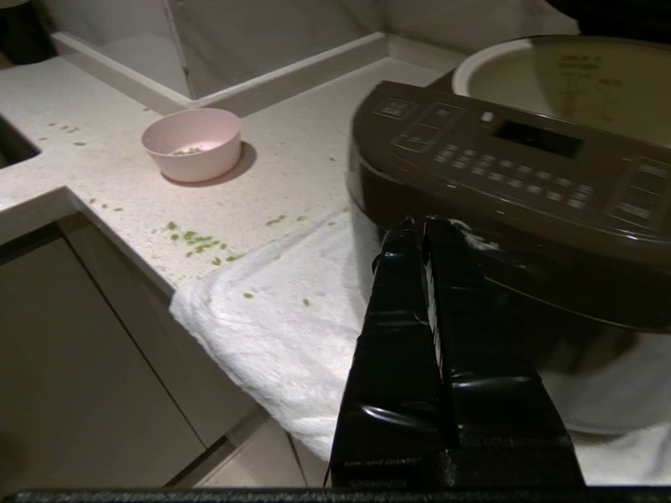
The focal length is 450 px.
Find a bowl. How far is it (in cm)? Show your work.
Pixel: (191, 140)
Opposite edges: (146, 149), (240, 141)
Span in the image = sqrt((240 - 146)**2 + (149 - 141)**2) = 94 px
Real span ~ 12.1 cm
Distance from the camera = focal length * real span / span in the image = 450 * 12.1 / 94 = 57.9 cm
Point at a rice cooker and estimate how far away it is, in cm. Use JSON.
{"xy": [614, 154], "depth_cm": 21.8}
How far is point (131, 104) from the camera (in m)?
0.72
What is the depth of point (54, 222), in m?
0.58
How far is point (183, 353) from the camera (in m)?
0.84
